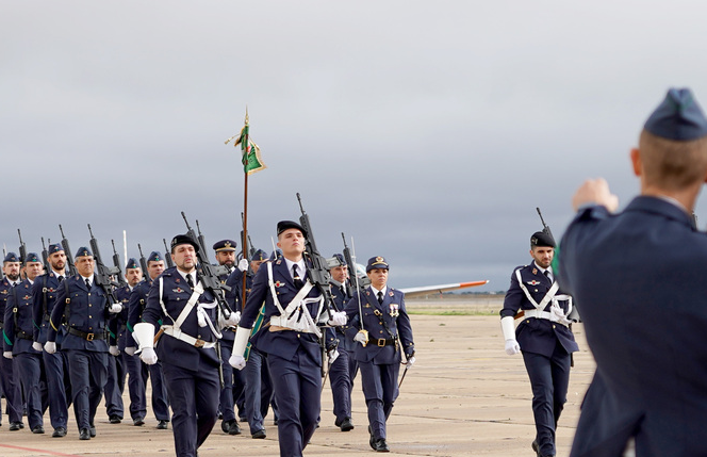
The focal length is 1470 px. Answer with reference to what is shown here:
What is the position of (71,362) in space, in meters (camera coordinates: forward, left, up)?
(17.58, 3.38, -1.61)

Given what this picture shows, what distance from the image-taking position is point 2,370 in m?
19.6

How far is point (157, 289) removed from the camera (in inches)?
512

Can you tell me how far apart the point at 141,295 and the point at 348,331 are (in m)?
3.49

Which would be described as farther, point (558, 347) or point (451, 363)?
point (451, 363)

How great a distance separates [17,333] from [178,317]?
6531mm

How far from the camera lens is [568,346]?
13.4 m

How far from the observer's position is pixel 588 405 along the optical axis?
380cm

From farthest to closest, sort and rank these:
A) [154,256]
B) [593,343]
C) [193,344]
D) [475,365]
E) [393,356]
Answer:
[475,365], [154,256], [393,356], [193,344], [593,343]

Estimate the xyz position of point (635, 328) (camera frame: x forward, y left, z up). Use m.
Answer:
(3.48, -0.67, -0.24)

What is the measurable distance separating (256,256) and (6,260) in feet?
14.1

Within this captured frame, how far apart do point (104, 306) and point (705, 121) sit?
15.3m

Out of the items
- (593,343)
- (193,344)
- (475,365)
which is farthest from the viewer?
(475,365)

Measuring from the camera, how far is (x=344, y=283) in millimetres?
17929

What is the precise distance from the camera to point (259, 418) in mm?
17334

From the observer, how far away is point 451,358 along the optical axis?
3519 centimetres

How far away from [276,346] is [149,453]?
425 cm

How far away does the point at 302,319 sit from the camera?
11.5 metres

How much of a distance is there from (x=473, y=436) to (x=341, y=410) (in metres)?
2.20

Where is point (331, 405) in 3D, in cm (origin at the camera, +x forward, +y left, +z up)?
(2266, 34, -273)

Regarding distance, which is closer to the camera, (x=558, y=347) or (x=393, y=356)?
(x=558, y=347)

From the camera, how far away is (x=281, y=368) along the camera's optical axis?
11473mm

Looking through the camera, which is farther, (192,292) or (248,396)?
(248,396)
